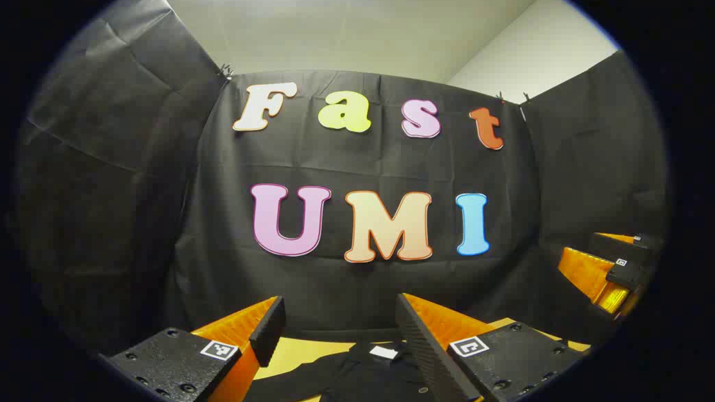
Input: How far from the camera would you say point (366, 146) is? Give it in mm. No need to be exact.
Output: 830 mm.
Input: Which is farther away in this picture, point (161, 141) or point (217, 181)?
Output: Point (217, 181).
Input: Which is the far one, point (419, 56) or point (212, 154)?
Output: Point (419, 56).
